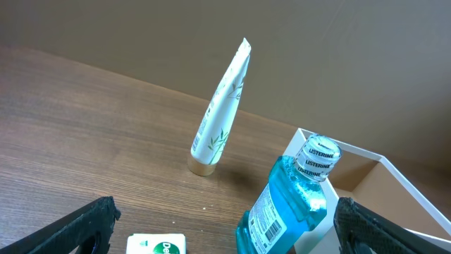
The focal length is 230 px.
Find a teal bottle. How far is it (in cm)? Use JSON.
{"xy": [289, 211], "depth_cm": 20.6}
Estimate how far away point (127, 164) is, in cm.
33.3
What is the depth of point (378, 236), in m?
0.068
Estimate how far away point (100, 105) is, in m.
0.435
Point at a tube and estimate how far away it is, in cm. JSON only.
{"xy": [210, 140], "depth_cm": 33.3}
